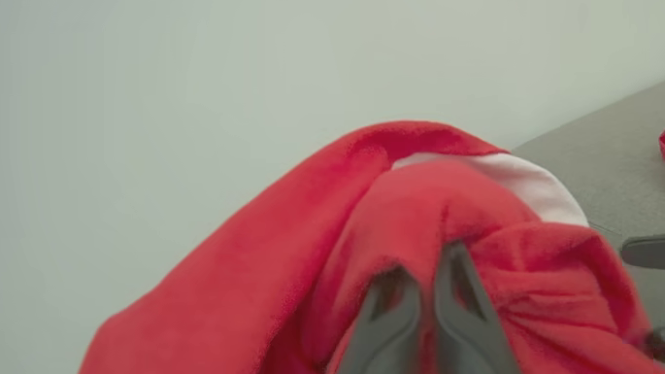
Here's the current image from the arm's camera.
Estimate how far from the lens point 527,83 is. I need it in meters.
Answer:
roughly 0.643 m
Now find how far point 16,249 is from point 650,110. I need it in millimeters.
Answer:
roughly 742 mm
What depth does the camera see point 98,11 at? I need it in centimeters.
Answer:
roughly 41.3 cm
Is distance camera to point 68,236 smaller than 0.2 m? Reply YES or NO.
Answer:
NO
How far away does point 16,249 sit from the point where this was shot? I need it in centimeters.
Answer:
roughly 45.9 cm
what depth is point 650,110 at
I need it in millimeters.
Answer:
roughly 587 mm
